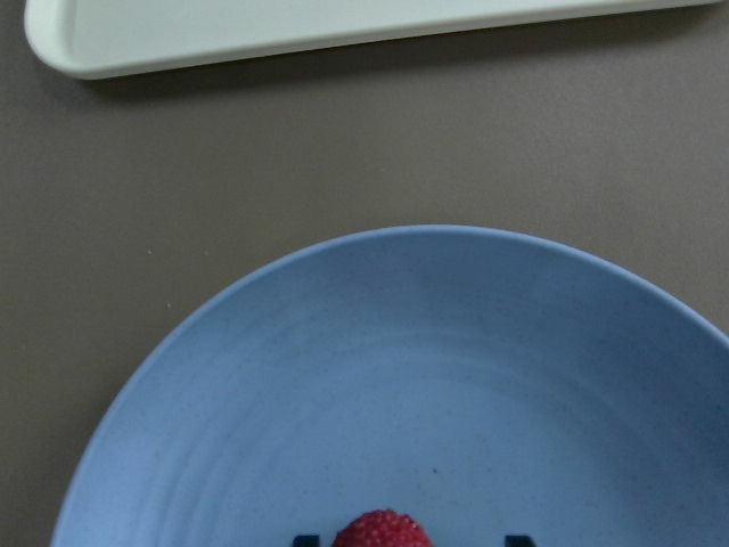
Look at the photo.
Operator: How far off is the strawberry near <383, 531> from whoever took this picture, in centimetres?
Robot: 15.7 cm.
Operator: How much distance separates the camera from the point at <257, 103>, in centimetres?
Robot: 21.4 cm.
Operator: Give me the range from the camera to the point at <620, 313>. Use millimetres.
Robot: 152 mm.
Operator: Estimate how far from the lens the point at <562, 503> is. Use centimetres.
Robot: 16.1 cm.
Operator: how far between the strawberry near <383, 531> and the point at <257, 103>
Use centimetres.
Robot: 16.4 cm.
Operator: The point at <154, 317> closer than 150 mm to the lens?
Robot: No.
